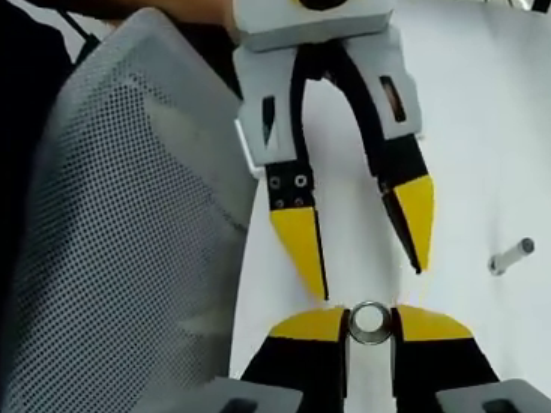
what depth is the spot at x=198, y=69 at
0.252 m.

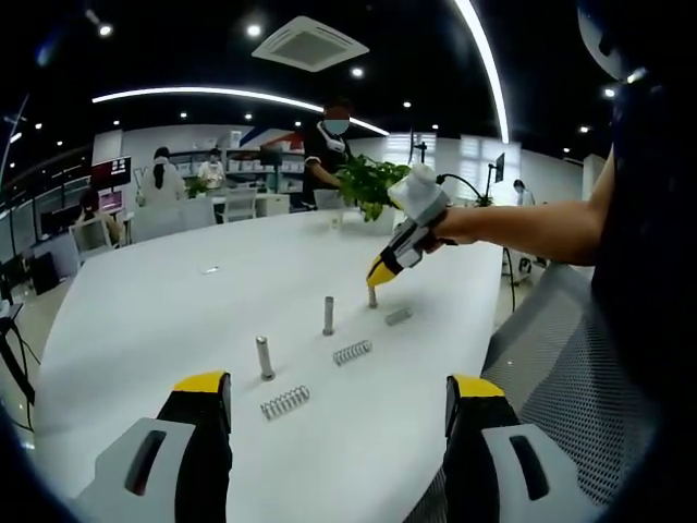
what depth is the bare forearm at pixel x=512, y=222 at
0.263 m.

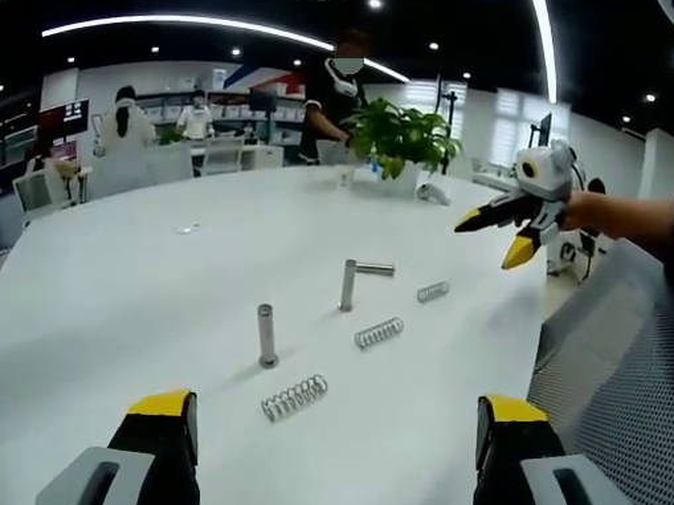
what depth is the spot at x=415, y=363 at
0.236 m.

